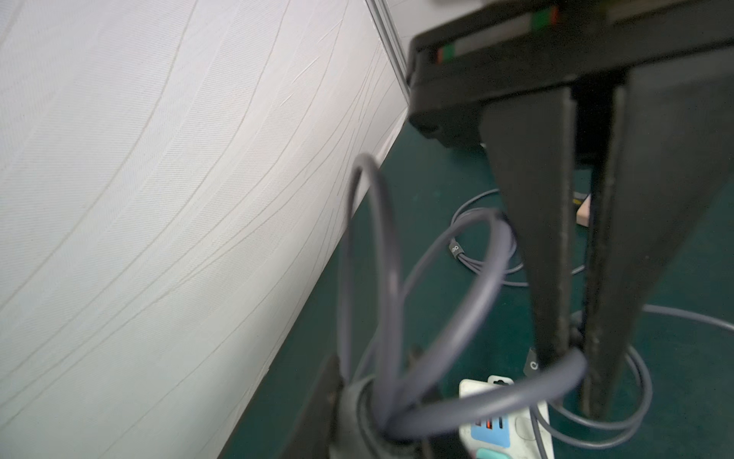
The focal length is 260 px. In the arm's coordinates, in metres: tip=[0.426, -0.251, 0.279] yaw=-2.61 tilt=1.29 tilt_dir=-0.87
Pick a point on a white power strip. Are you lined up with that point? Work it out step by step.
White power strip: pixel (500, 437)
Where the gripper would land if it went straight down: (363, 367)
Offset right in the picture ≈ 0.008 m
Offset up in the picture ≈ 0.002 m
Picture right, in the arm's axes = (cos(yaw), sin(yaw)) = (cos(-2.61), sin(-2.61)) = (-0.862, -0.507)
Picture up, in the arm's axes = (-sin(yaw), cos(yaw)) = (0.507, -0.862)
Move = offset right × picture right + offset up × picture up = 0.008 × (-0.862, -0.507) + 0.002 × (0.507, -0.862) = (-0.006, -0.006) m
Goal = tip + move = (0.426, -0.251) + (-0.006, -0.006) = (0.420, -0.257) m
Length of the move = √((-0.006)² + (-0.006)²) = 0.008 m
Lined up (within 0.02 m)? 0.008 < 0.02, so yes
